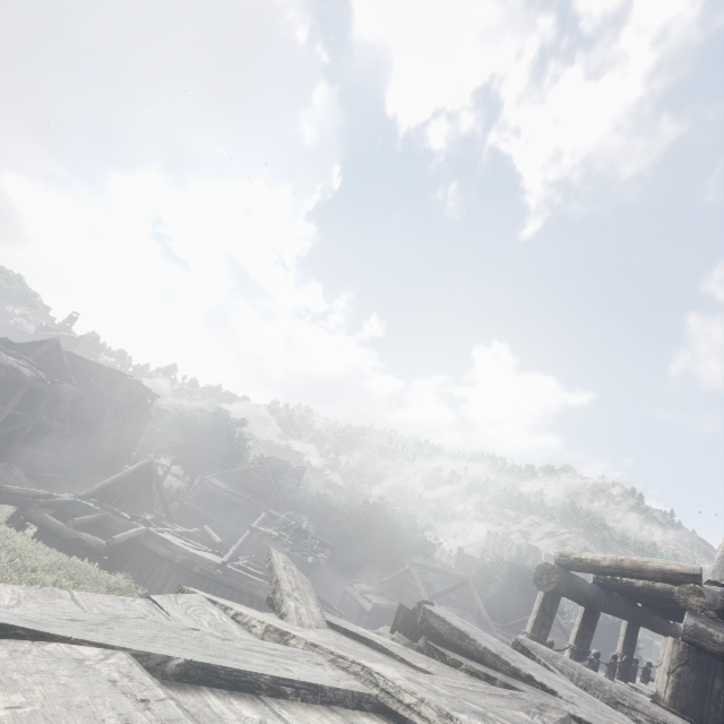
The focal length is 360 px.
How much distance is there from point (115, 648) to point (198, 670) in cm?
34

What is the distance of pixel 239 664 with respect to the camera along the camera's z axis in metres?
1.61

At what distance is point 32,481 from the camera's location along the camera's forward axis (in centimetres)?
2689

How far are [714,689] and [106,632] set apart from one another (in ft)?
35.7

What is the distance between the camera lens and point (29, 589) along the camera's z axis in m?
2.21

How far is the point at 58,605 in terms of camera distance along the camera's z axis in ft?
6.59

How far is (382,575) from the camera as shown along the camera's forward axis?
3841 cm

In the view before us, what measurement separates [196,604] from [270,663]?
4.70ft

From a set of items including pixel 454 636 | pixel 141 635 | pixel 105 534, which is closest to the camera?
pixel 141 635

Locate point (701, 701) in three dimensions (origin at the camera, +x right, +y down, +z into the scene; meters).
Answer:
(6.56, 6.56, 6.98)

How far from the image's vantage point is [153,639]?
1623 millimetres

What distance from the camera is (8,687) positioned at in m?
1.00

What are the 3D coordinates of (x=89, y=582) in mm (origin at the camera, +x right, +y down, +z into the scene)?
(-8390, 6786, 11164)

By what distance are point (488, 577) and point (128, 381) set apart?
1842 inches

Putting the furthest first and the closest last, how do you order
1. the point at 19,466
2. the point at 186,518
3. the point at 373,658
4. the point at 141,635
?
the point at 186,518, the point at 19,466, the point at 373,658, the point at 141,635

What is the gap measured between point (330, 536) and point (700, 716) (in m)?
37.0

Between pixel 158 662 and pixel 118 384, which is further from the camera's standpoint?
pixel 118 384

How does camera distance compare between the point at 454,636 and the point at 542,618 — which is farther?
the point at 542,618

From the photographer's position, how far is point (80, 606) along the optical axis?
6.99 ft

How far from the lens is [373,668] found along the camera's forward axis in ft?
6.12

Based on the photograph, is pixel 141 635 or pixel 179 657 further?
pixel 141 635

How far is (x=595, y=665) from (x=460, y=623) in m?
9.94

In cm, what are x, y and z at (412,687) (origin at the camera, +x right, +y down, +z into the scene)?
(24, 155, 173)
